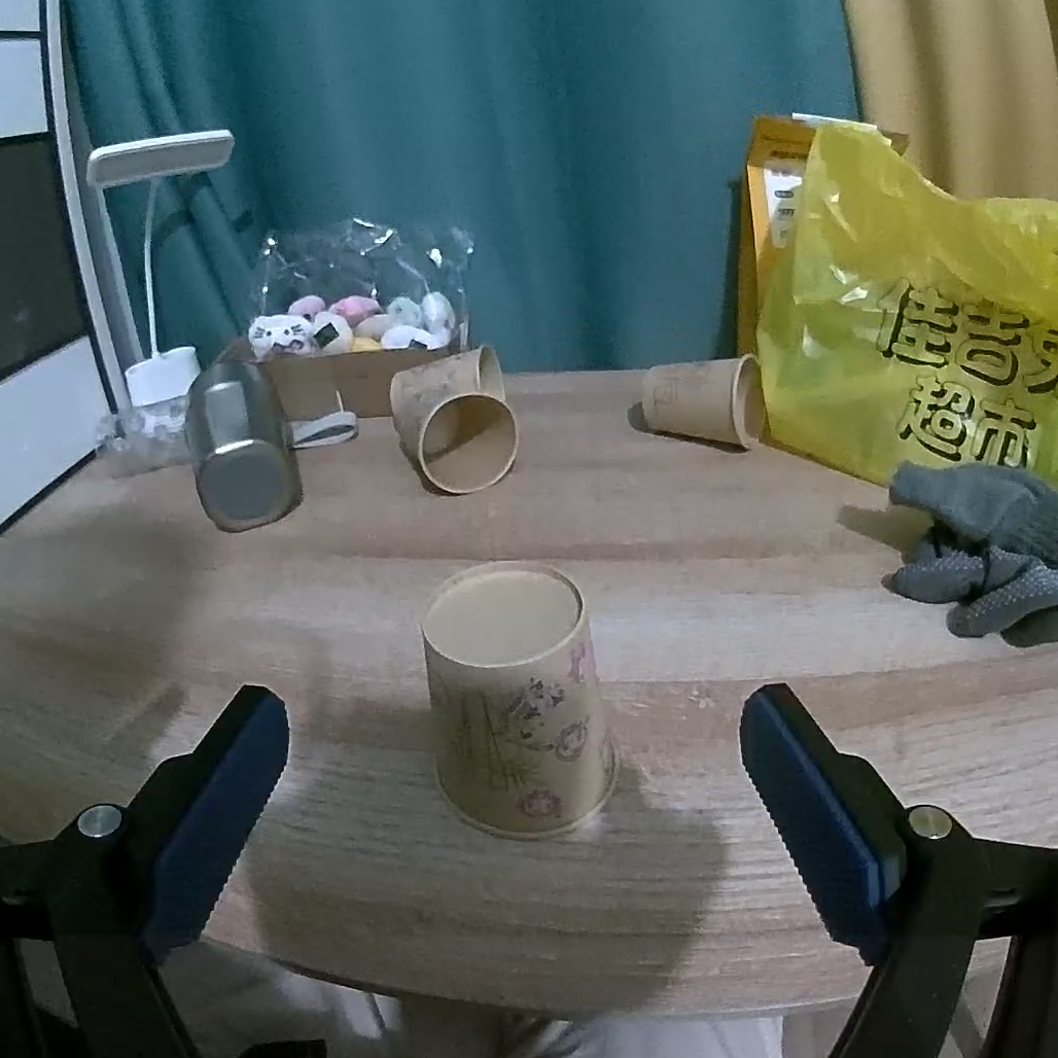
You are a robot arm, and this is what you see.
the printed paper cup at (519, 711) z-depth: 18.8 centimeters
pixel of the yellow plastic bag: (956, 325)
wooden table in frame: YES
